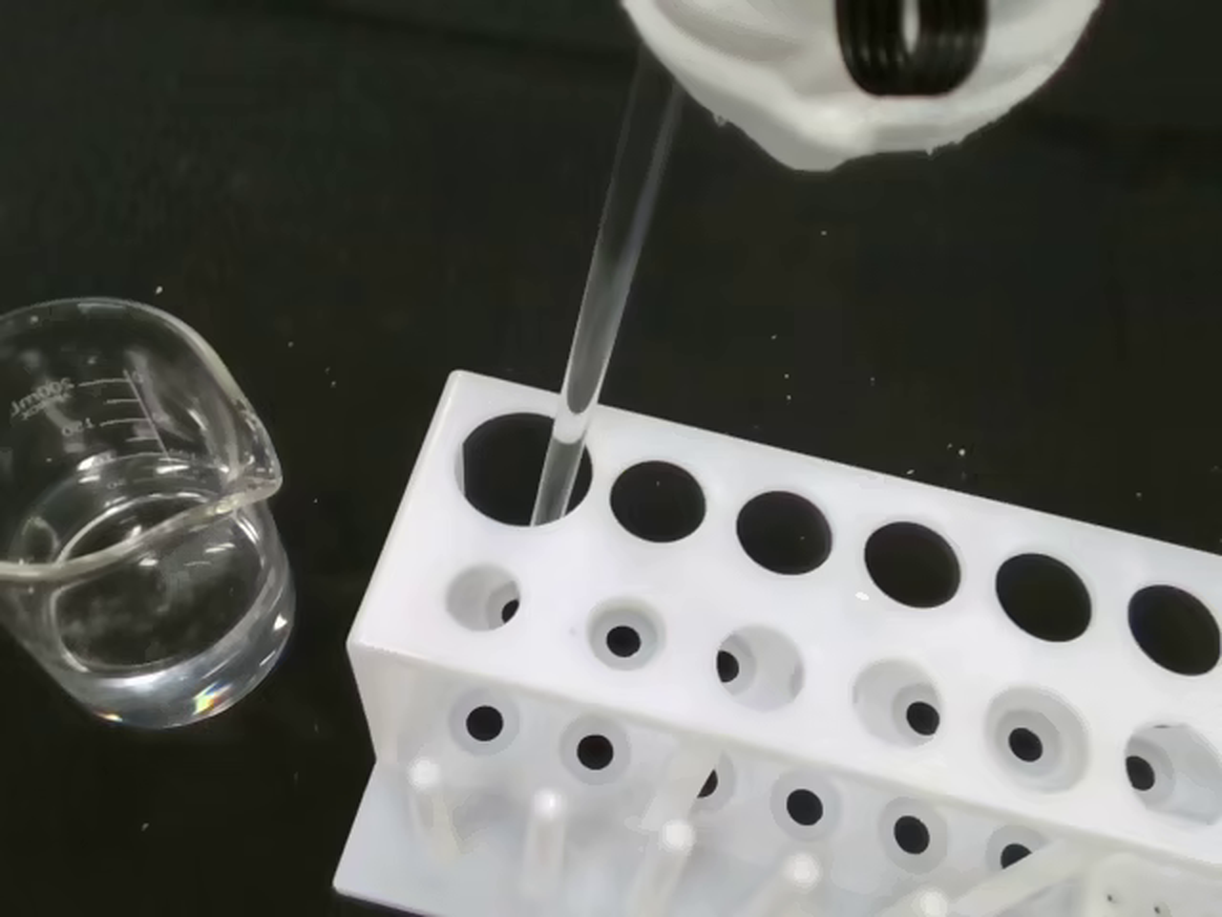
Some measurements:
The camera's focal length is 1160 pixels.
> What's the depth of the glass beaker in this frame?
23.4 centimetres
